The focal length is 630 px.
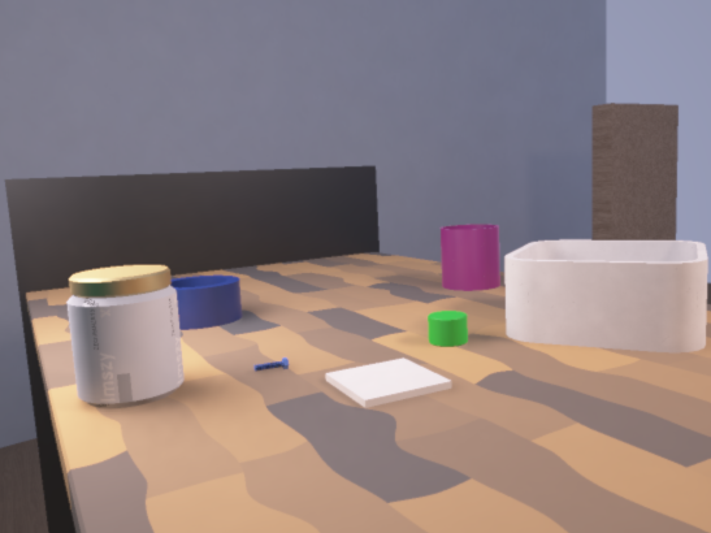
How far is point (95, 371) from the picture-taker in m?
0.484

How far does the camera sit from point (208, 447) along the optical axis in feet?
1.343

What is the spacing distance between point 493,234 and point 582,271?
31.7 cm

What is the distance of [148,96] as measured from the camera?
274.9 cm

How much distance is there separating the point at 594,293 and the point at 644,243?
0.582ft

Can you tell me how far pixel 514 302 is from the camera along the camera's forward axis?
2.033 ft

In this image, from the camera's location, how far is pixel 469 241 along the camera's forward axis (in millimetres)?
882

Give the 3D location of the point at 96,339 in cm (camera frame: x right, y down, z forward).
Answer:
(-19.4, 5.5, 48.0)

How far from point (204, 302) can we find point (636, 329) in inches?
18.43

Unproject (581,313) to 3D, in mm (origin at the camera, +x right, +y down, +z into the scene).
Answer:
(213, 45, 584)

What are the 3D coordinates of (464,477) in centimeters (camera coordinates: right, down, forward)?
(6.1, 11.8, 34.9)

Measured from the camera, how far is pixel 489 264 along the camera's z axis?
0.891m

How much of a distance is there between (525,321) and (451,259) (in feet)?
0.972

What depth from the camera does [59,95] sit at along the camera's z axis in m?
2.527

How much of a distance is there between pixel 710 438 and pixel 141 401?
0.399 metres

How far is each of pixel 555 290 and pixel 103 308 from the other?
396 millimetres

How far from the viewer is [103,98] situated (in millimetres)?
2632

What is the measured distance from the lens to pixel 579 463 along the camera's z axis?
0.357 m
